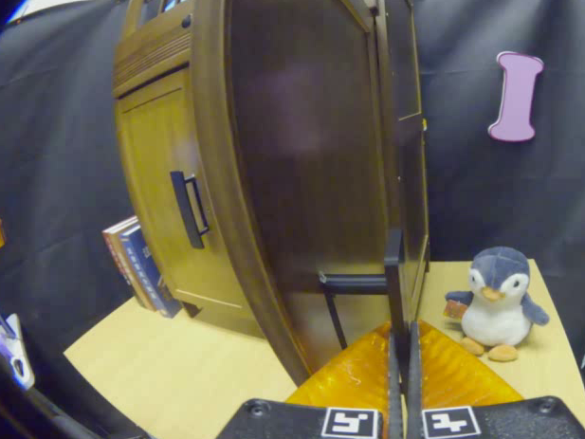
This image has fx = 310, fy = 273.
(1) Nearer to camera: the surface at (319, 401), or the surface at (513, 301)?
Solution: In the comparison between the surface at (319, 401) and the surface at (513, 301), the closer to the camera is the surface at (319, 401).
(2) Depth of the surface at (495, 338) from the viewer? A rough figure will do.
Solution: Along the camera's viewing axis, the surface at (495, 338) is 390 mm out.
(3) The surface at (240, 233) to the surface at (319, 401), how far? A rough figure will do.
Solution: Straight-line distance, the surface at (240, 233) to the surface at (319, 401): 82 mm.
(4) distance from camera to the surface at (240, 233)? A rough figure will do.
Solution: The surface at (240, 233) lies at roughly 133 mm from the camera.
(5) Where along the depth axis is the surface at (270, 349), counting from the camera? A rough figure will do.
Solution: The camera sees the surface at (270, 349) at a depth of 597 mm.
